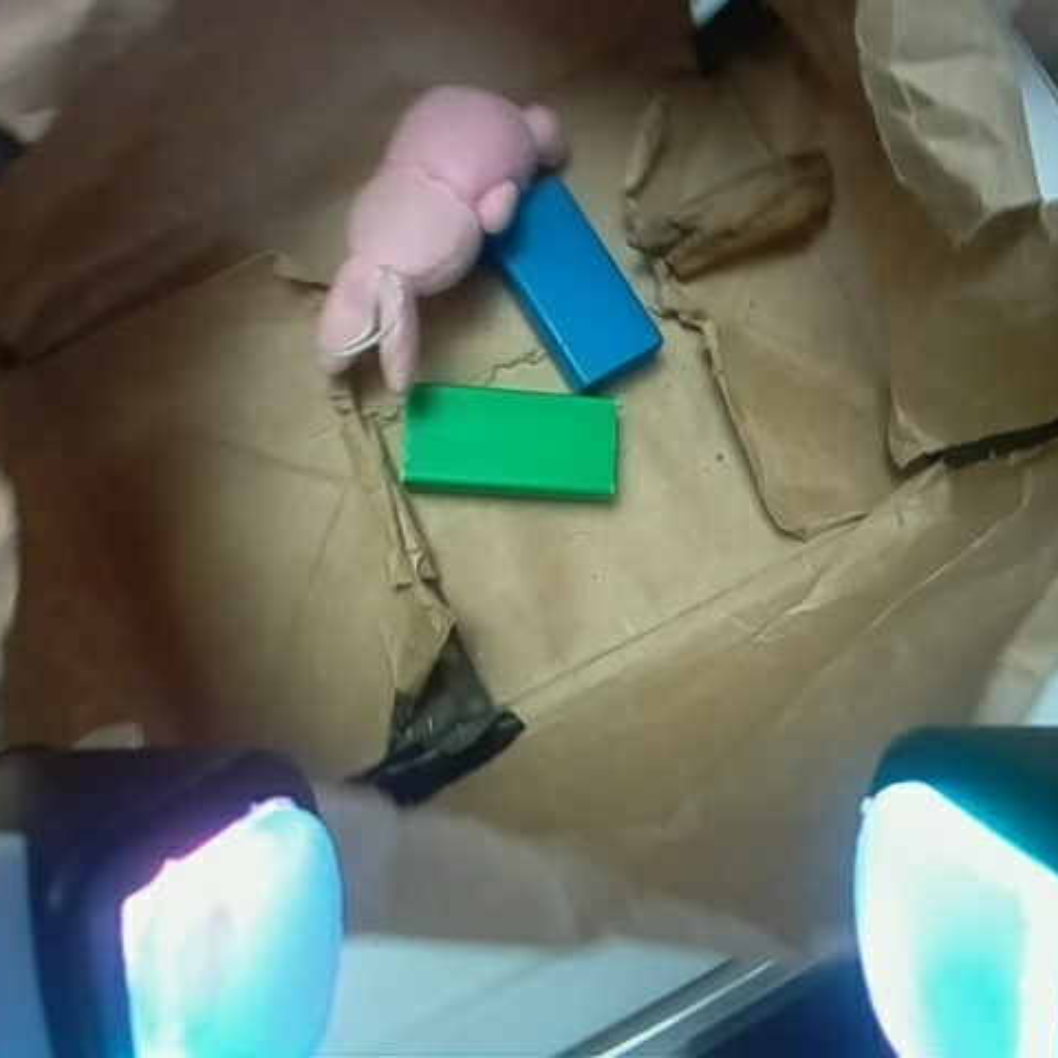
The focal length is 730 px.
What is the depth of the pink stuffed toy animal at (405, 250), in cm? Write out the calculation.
True size: about 9.2 cm
Edges: (326, 367), (508, 101)
Apparent size = sqrt((508 - 326)^2 + (367 - 101)^2) = 322 px
Depth = focal length * true size / apparent size = 730 * 9.2 / 322 = 20.9 cm
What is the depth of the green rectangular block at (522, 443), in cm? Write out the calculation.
True size: about 6.0 cm
Edges: (406, 436), (615, 449)
Apparent size = sqrt((615 - 406)^2 + (449 - 436)^2) = 209 px
Depth = focal length * true size / apparent size = 730 * 6.0 / 209 = 21.0 cm
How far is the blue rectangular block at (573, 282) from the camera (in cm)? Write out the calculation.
True size: about 3.0 cm
Edges: (528, 312), (611, 258)
Apparent size = sqrt((611 - 528)^2 + (312 - 258)^2) = 99 px
Depth = focal length * true size / apparent size = 730 * 3.0 / 99 = 22.1 cm
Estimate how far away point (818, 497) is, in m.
0.221
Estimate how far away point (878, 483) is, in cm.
22.4
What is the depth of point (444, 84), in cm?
21.9
